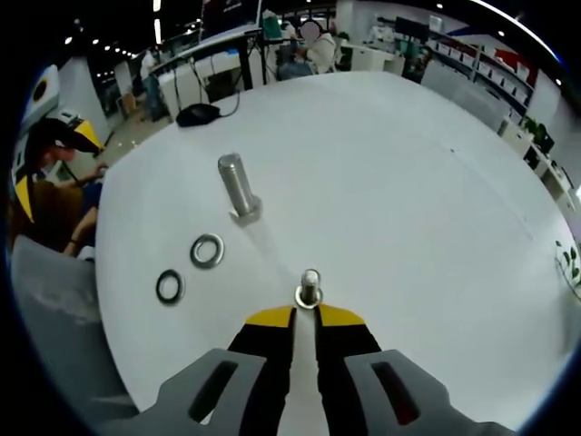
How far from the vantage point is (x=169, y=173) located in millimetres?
238

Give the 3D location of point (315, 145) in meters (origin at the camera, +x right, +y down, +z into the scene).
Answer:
(0.025, -0.106, 0.253)

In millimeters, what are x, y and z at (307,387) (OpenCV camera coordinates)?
(7, 120, 101)

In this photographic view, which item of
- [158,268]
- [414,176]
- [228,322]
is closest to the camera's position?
[228,322]

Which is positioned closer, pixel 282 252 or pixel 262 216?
pixel 282 252

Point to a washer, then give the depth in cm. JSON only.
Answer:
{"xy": [206, 251], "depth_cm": 16.6}

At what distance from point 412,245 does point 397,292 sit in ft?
0.168

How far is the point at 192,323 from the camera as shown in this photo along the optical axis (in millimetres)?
128

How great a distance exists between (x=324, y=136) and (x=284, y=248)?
0.614 feet

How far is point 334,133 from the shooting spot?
0.274 meters

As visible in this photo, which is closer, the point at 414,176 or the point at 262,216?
the point at 262,216

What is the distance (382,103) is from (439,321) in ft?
1.499

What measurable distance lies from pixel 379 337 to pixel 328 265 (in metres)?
0.075

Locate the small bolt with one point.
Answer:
(310, 286)

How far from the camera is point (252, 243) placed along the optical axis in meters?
0.170

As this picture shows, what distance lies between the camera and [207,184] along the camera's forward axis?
0.217m

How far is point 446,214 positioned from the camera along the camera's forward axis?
181 mm

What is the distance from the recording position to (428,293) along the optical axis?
135mm

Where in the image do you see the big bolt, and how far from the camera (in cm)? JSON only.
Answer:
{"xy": [237, 187], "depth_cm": 15.0}

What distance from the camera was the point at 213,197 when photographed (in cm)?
20.4

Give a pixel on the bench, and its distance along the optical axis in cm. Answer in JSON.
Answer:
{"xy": [408, 182], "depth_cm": 21.1}
